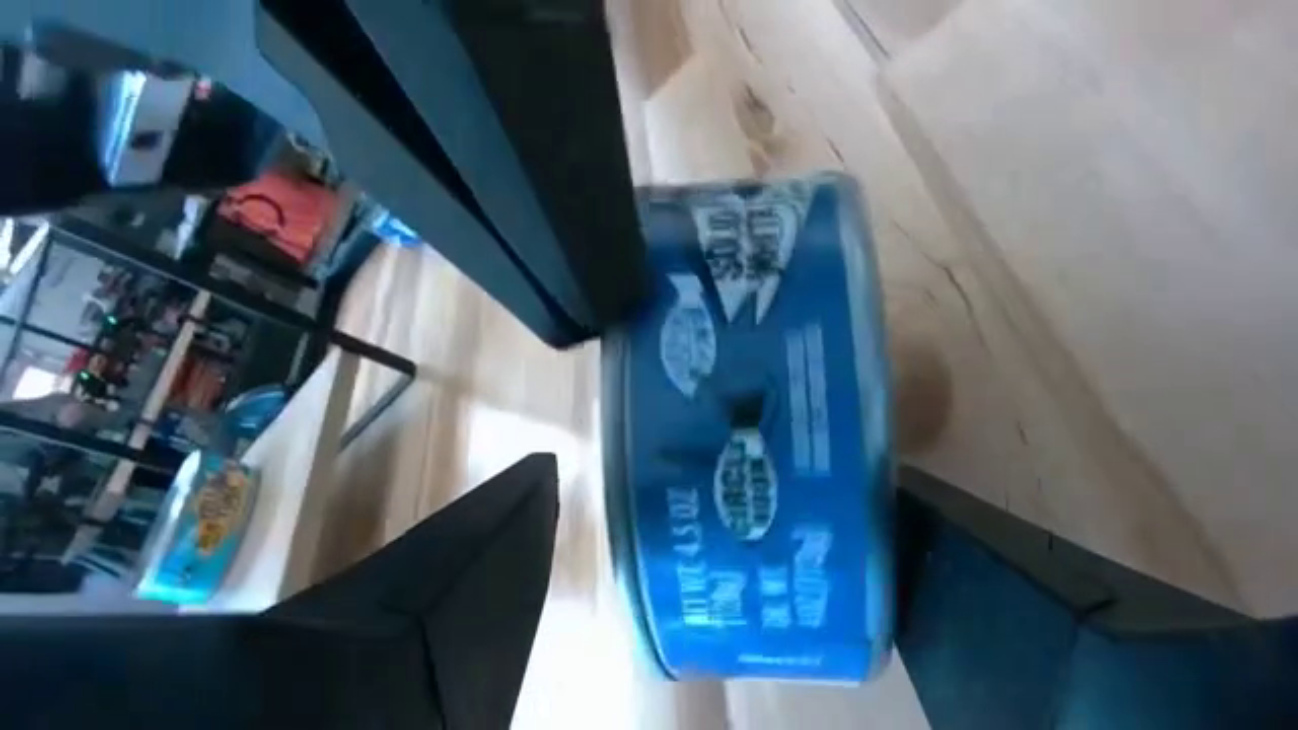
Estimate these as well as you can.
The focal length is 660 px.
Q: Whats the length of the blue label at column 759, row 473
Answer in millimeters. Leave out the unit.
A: 65
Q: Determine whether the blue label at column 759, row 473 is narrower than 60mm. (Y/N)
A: Y.
